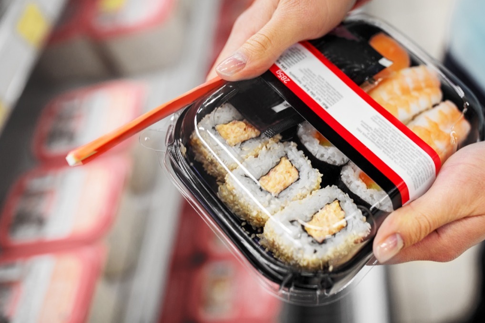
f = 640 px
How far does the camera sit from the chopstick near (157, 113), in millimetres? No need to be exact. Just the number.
392

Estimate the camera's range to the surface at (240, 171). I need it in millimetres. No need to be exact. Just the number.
394

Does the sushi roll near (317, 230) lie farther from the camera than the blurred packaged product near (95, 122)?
no

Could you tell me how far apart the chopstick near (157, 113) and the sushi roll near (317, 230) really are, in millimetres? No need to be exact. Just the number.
120

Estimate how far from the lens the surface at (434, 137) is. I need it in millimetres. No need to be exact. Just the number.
424

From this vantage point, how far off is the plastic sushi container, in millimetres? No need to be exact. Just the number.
401

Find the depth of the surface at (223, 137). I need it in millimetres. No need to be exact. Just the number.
406

